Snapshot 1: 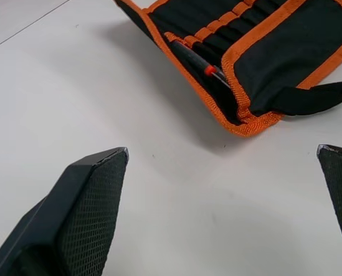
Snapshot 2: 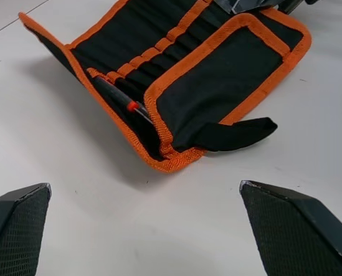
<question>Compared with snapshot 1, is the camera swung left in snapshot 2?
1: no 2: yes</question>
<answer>1</answer>
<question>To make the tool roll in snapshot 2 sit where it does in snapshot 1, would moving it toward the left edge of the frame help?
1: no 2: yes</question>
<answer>1</answer>
